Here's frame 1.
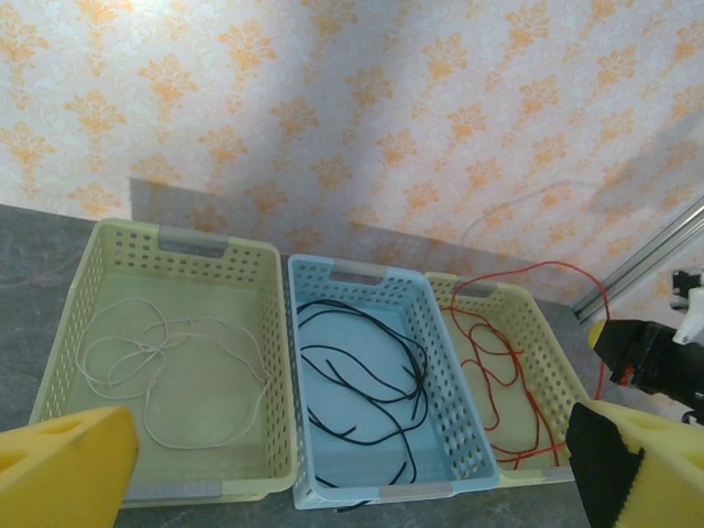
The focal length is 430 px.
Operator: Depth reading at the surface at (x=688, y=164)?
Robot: roughly 0.669 metres
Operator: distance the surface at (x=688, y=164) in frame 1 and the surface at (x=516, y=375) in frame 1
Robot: roughly 0.424 metres
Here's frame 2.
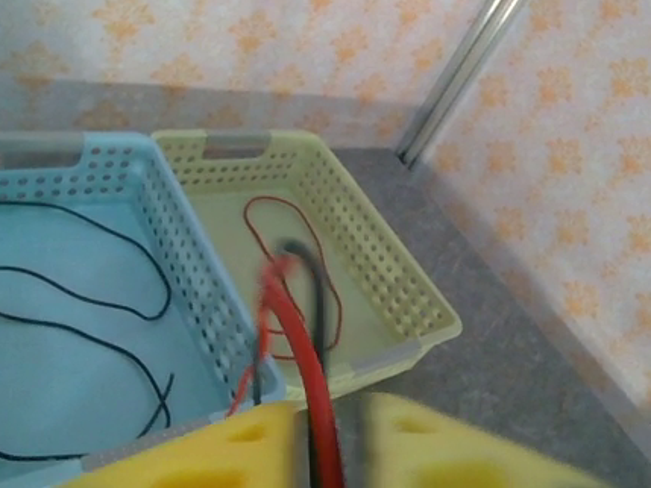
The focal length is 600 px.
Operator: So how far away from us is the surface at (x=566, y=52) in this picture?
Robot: roughly 0.745 metres
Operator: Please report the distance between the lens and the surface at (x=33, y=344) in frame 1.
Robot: roughly 0.442 metres
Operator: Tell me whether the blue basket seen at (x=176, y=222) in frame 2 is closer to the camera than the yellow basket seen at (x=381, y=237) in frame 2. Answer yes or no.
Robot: yes
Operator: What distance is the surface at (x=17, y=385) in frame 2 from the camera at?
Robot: roughly 0.433 metres
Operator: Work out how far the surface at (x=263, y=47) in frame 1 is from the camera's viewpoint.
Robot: roughly 0.458 metres
